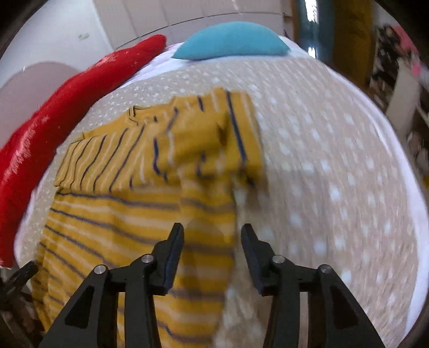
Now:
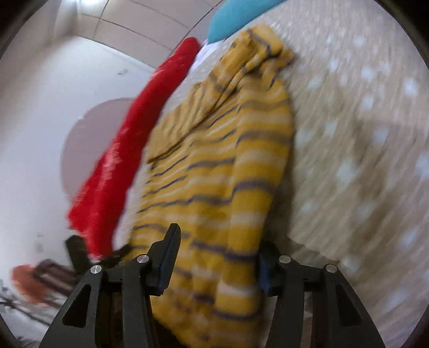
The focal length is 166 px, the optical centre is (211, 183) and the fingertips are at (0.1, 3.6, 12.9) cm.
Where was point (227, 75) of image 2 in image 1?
[174, 161]
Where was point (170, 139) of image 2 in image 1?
[83, 181]
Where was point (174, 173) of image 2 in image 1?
[84, 233]
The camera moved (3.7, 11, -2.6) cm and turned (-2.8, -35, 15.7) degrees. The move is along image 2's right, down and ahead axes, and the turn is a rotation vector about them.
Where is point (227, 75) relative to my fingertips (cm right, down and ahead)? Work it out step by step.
Match in image 1: (174, 161)
Lens distortion: too large to triangulate
Estimated depth ≈ 19.1 cm
Right of the camera ≈ 2.2 cm
Down from the camera ≈ -14.9 cm
From the fingertips = (right, down, depth) − fingertips = (2.2, -14.9, 19.1) − (0.1, 3.6, 12.9) = (2.1, -18.5, 6.2) cm
Between the fingers? no
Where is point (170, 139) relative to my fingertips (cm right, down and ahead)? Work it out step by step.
Match in image 1: (83, 181)
Lens distortion: too large to triangulate
Estimated depth ≈ 31.8 cm
Right of the camera ≈ -8.3 cm
Down from the camera ≈ -9.0 cm
From the fingertips = (right, down, depth) − fingertips = (-8.3, -9.0, 31.8) − (0.1, 3.6, 12.9) = (-8.4, -12.6, 18.9) cm
Between the fingers? no
